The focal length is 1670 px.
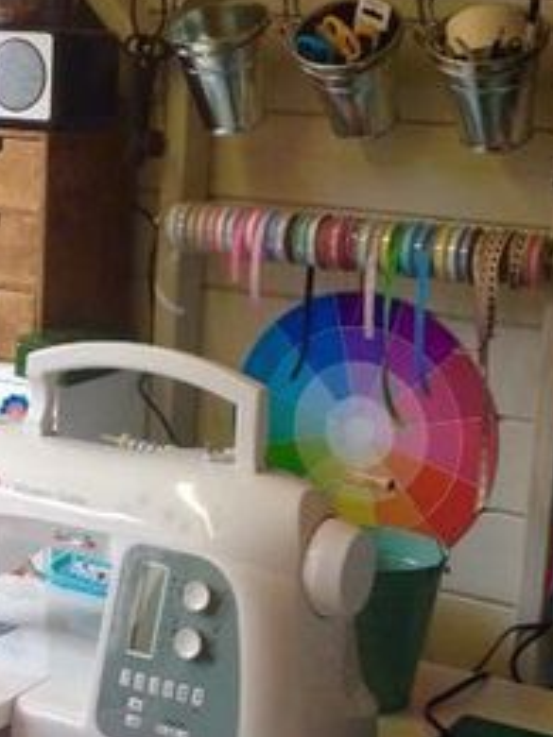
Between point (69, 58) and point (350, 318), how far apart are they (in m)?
0.52

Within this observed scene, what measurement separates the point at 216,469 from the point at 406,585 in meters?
0.36

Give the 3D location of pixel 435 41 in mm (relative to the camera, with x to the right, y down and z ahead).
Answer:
(189, -392, 2014)

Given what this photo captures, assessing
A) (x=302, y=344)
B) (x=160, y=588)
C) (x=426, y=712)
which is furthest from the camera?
(x=302, y=344)

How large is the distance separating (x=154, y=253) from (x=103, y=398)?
10.1 inches

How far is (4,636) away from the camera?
188cm

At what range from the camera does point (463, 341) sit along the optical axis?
224 centimetres

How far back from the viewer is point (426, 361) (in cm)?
225

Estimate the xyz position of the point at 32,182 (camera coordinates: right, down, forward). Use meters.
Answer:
(-0.33, -0.25, 2.23)

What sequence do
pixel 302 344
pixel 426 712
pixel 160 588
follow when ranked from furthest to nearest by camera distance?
pixel 302 344, pixel 426 712, pixel 160 588

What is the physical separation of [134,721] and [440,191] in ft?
2.94

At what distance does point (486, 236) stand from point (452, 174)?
0.54 ft

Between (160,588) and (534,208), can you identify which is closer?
(160,588)

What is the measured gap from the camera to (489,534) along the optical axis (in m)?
2.25

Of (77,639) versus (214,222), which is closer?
(77,639)

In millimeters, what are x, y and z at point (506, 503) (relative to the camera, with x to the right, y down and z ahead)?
(304, 179, 2238)

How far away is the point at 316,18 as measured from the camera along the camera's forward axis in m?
2.09

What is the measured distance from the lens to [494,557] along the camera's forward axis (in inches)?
88.6

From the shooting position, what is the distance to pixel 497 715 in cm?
199

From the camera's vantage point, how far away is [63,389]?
7.14 ft

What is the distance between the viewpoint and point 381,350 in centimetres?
228

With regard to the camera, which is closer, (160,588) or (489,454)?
(160,588)

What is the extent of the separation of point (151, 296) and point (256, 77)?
1.29ft
